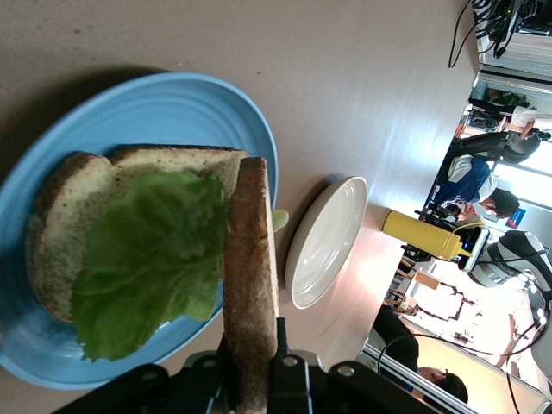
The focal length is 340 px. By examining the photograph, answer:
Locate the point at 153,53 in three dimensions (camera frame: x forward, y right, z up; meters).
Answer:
(0.178, -0.067, 0.084)

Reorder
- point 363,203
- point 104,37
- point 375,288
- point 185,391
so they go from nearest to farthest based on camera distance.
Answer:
point 185,391 < point 104,37 < point 363,203 < point 375,288

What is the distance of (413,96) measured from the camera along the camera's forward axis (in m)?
0.608

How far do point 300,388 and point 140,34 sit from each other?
0.176 m

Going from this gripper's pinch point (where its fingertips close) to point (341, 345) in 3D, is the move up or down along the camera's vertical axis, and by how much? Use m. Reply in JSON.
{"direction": "down", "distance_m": 0.344}

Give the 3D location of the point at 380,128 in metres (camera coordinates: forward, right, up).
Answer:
(0.527, 0.161, 0.131)

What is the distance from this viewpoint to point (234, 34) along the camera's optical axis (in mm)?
217

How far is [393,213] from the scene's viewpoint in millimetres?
804

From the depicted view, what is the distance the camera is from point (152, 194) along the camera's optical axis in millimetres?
180

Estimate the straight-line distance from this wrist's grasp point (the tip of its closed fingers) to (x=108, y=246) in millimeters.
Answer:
89

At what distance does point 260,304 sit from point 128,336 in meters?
0.100

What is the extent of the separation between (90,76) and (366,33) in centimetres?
31.0

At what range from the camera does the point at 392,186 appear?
0.739m

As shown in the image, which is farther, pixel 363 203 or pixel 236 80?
pixel 363 203

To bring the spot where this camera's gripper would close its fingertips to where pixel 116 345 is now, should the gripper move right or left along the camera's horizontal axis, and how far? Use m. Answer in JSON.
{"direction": "left", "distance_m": 0.075}

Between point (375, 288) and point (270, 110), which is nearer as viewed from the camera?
point (270, 110)

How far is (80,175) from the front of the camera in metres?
0.154

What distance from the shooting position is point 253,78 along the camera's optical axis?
24.8 cm

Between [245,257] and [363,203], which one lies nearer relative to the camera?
[245,257]

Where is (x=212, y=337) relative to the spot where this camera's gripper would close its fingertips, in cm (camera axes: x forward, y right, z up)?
(18.1, -5.8, -6.9)

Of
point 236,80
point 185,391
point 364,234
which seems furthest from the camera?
point 364,234

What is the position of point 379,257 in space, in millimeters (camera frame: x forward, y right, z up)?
(970, 294, -136)

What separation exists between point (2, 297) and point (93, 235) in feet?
0.150

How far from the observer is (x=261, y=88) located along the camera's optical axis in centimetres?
26.0

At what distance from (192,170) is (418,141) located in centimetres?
71.6

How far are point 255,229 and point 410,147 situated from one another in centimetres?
69.7

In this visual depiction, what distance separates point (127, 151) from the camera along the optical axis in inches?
6.86
